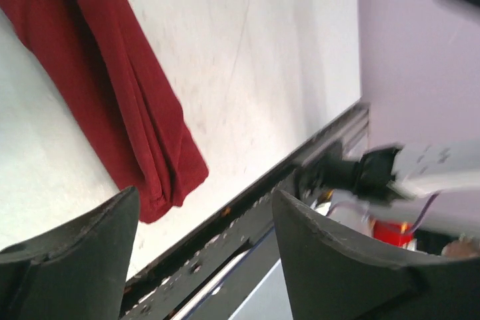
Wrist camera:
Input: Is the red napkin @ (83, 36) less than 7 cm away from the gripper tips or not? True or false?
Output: False.
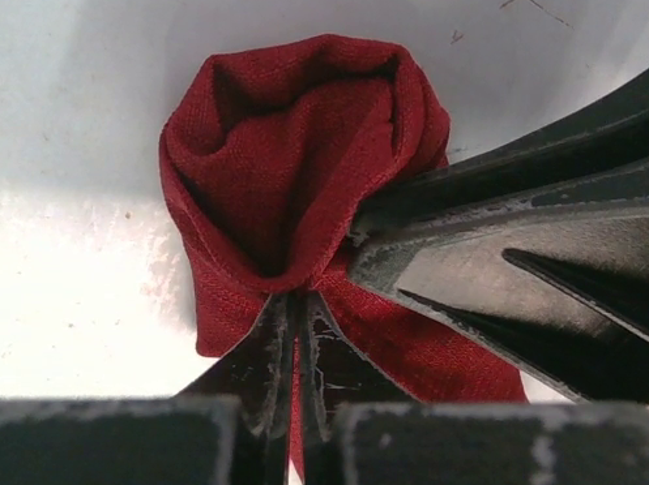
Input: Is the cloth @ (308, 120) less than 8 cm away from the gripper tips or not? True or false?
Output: True.
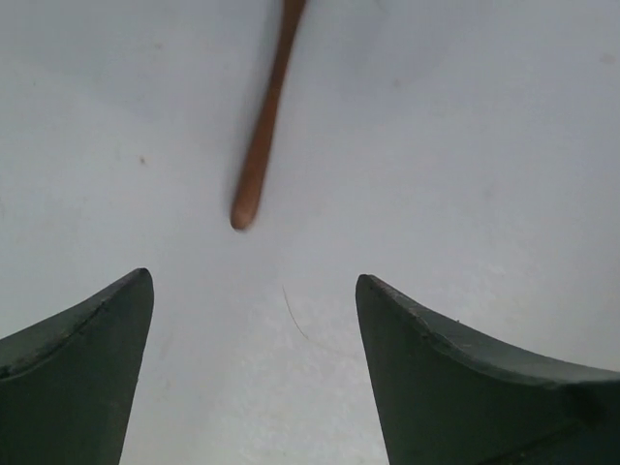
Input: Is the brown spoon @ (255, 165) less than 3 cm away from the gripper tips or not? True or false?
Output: False.
